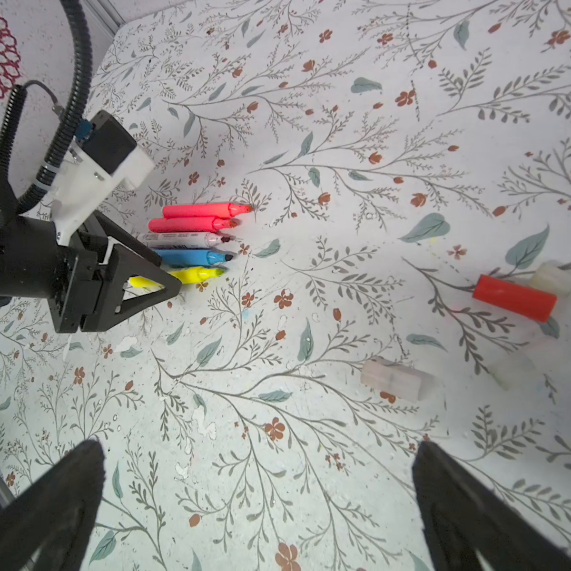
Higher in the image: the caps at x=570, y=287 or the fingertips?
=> In the image, the caps at x=570, y=287 appears higher than the fingertips.
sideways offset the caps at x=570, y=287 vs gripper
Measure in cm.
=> Around 17.8 cm to the right.
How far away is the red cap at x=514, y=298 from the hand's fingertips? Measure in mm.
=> Around 184 mm to the red cap at x=514, y=298.
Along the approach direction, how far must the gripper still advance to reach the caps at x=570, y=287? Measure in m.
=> The caps at x=570, y=287: 0.095 m.
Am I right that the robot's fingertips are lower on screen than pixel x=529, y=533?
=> No.
